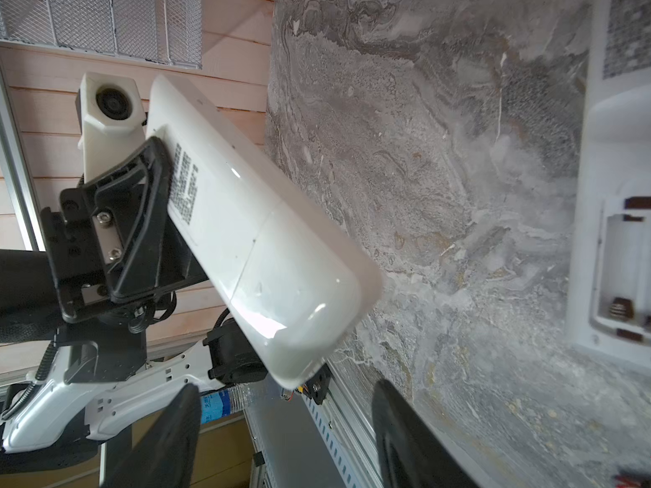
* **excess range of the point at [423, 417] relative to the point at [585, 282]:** 5 inches
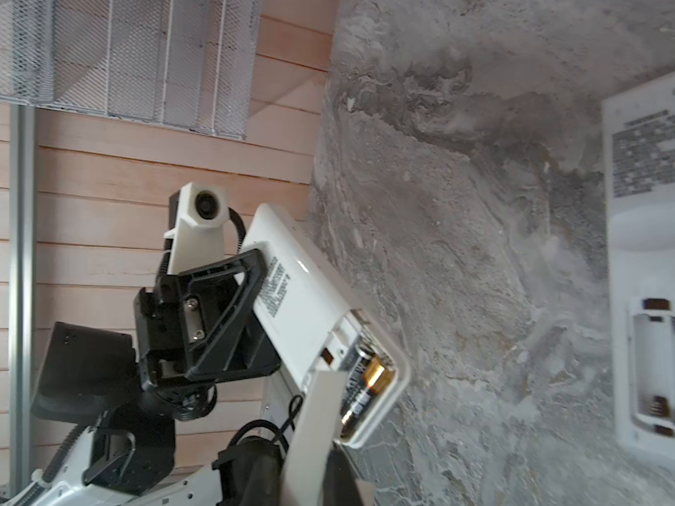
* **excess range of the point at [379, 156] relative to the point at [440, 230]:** 4 inches
